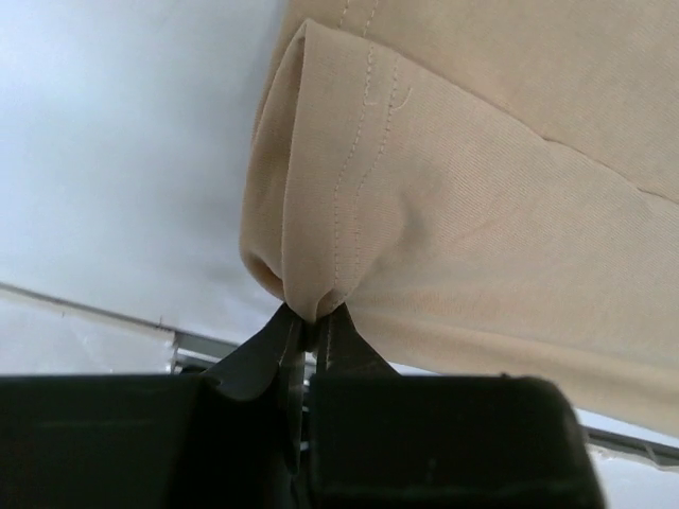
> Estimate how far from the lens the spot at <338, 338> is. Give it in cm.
about 10.0 cm
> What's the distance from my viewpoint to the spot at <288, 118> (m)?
about 0.125 m
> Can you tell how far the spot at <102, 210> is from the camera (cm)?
about 15.9 cm
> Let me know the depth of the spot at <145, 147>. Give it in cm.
about 13.9 cm
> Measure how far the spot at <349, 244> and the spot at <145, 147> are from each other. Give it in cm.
about 7.6 cm
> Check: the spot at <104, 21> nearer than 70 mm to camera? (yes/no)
no
